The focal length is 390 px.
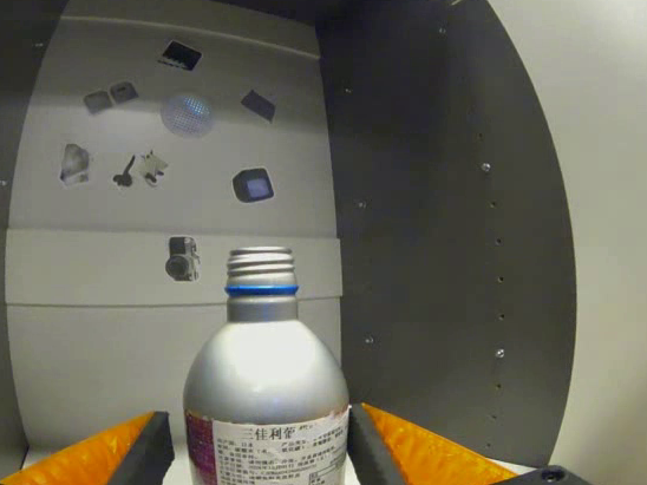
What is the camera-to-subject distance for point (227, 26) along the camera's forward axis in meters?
0.434

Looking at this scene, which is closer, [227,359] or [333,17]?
[227,359]

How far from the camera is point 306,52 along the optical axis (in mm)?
496

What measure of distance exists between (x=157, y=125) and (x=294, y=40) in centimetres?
27.6

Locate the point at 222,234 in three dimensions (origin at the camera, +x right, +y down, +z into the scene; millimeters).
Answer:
(-104, -10, 380)

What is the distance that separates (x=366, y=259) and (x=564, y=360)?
0.246 meters

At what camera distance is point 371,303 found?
0.401 m

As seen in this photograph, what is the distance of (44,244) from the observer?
27.3 centimetres

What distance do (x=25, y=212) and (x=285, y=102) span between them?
1.132 ft

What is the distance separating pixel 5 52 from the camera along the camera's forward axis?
17.2 centimetres

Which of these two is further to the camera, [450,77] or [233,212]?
[233,212]

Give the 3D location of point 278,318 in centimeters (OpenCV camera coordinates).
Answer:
(-1.6, 3.1, 13.3)

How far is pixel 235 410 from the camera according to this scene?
110 millimetres

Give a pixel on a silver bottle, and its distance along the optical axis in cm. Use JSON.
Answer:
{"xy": [266, 438], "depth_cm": 10.8}

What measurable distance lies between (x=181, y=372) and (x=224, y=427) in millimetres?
253

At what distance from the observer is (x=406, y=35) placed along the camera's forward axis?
0.354 metres

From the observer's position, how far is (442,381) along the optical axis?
0.311m

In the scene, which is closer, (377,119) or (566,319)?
(566,319)
